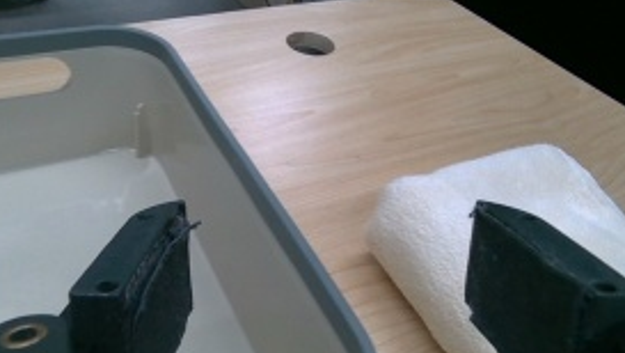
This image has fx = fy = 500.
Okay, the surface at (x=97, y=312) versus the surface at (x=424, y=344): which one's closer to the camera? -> The surface at (x=97, y=312)
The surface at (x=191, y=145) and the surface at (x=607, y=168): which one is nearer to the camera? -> The surface at (x=191, y=145)
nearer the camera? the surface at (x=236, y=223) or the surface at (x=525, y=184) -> The surface at (x=236, y=223)
